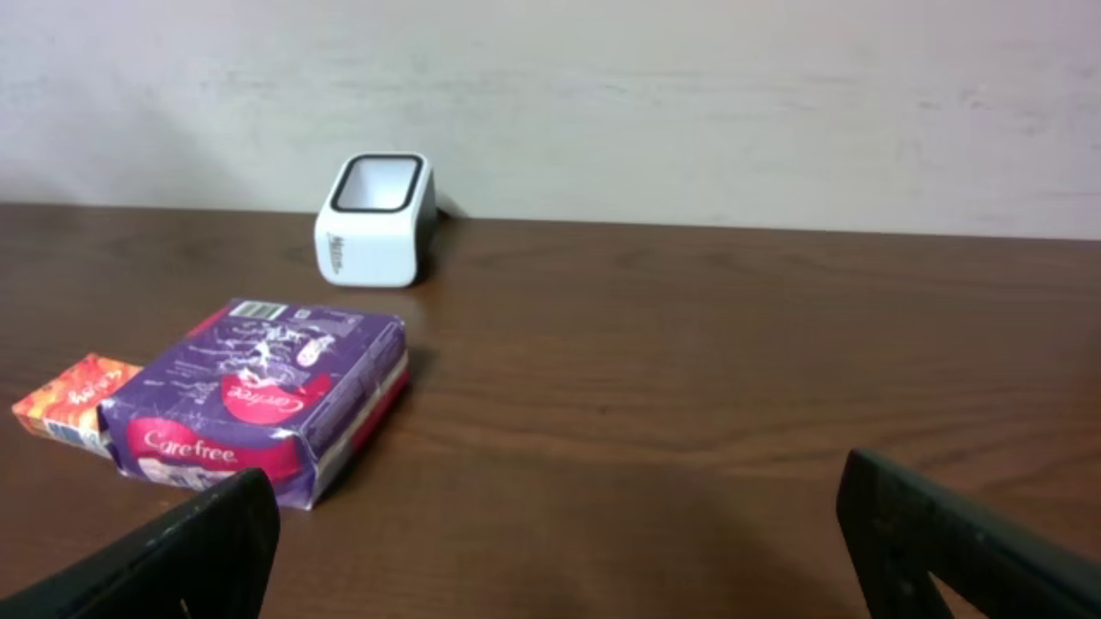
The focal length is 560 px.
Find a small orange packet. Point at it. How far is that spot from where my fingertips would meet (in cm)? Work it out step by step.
Where the fingertips would meet: pixel (544, 512), depth ≈ 9.5 cm
Small orange packet: pixel (55, 411), depth ≈ 31.1 cm
Ahead = object depth − fingertip depth = 31.1 − 9.5 = 21.6 cm
Right of the fingertips ≈ -27.6 cm
Down from the fingertips ≈ 2.4 cm
Straight-line distance = √(ahead² + right² + down²) = √(21.6² + (-27.6)² + 2.4²) = 35.1 cm
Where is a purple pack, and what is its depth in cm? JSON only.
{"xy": [265, 396], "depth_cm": 28.0}
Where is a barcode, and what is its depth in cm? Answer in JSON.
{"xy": [253, 308], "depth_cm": 35.2}
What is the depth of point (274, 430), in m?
0.26
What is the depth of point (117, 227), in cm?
61.2
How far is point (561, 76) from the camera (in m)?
0.54
